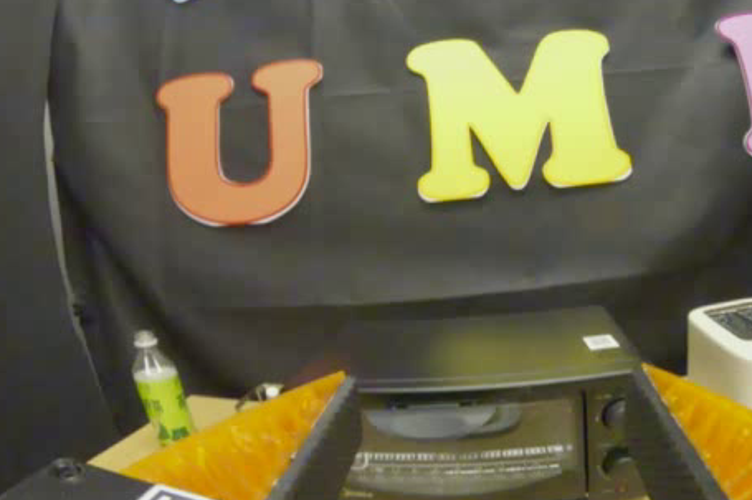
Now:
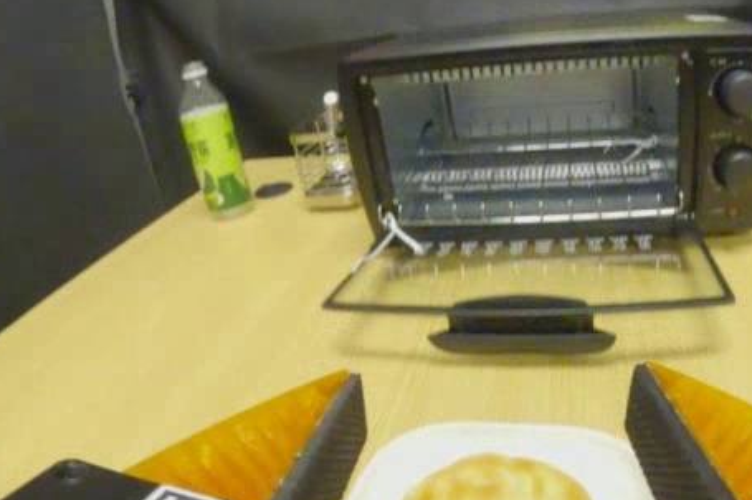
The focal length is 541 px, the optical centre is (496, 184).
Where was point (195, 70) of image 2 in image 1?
[147, 339]
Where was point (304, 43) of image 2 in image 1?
[244, 304]
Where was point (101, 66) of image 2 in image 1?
[53, 285]
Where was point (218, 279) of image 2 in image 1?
out of view
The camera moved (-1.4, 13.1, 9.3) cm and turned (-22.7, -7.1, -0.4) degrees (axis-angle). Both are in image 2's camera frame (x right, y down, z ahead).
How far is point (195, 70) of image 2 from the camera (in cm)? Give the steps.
Same point in image 1: (147, 339)
Lens distortion: too large to triangulate
Depth ≈ 53.8 cm
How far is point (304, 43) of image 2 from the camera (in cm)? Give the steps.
Same point in image 1: (244, 304)
Lens distortion: too large to triangulate
Depth ≈ 78.5 cm
